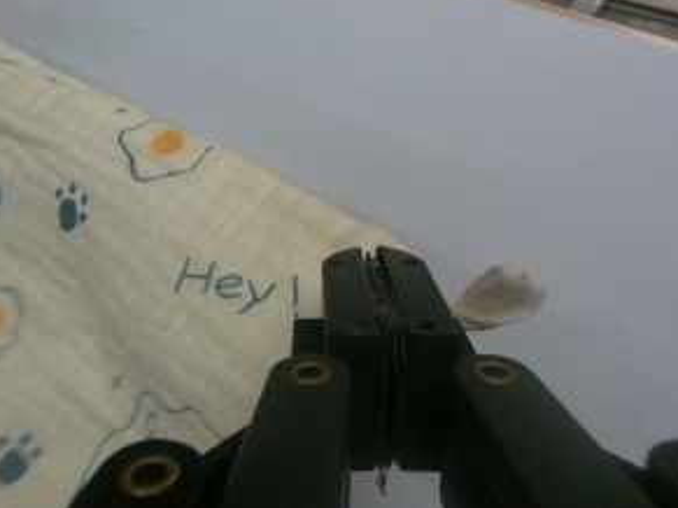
Depth estimate for point (422, 346), please.
Answer:
Around 7.9 cm.
quick q: point (362, 57) under 40 cm from the cam?
Answer:
Yes.
Does point (436, 80) sit beyond the 10 cm mark from the camera?
Answer:
Yes.
What's the range from the camera to point (525, 492)?
Answer:
Around 5.2 cm.
Along the viewing direction, how far away is point (157, 108)?
Answer:
Around 24.1 cm.
the depth at point (553, 471)?
Answer:
Around 5.4 cm.
Tell me the distance from the viewpoint to point (266, 31).
Answer:
Around 27.3 cm.
If you stretched a string from point (362, 57) straight to point (436, 80), how long would it be?
Answer:
Around 4.0 cm.
